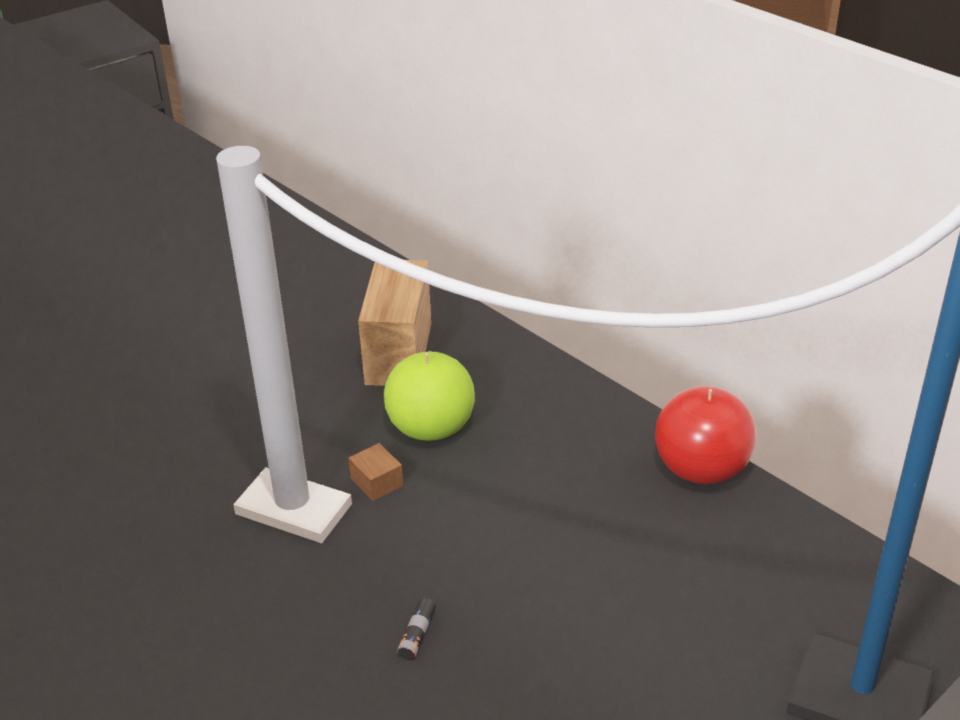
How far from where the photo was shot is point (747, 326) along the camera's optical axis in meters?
1.57

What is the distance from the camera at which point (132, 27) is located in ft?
7.54

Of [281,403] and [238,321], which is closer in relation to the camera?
[281,403]

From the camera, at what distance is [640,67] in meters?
1.51

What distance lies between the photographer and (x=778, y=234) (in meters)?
1.47

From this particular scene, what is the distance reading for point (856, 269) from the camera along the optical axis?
1.41m

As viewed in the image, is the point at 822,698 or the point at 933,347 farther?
the point at 822,698

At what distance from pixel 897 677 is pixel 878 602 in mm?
100

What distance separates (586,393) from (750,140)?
0.41 meters

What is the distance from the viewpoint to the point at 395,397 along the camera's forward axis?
1122mm

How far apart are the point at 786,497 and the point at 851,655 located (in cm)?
18.1

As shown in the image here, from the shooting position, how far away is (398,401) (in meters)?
1.12

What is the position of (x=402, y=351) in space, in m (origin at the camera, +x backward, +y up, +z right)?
(-1.195, 0.008, -0.072)

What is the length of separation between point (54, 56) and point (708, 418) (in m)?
1.19

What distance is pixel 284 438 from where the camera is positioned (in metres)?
1.02

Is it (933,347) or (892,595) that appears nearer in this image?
(933,347)

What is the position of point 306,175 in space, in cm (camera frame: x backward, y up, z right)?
(-219.5, 31.3, -29.5)

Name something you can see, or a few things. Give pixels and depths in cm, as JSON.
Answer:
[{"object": "block", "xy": [376, 471], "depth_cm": 109.4}]
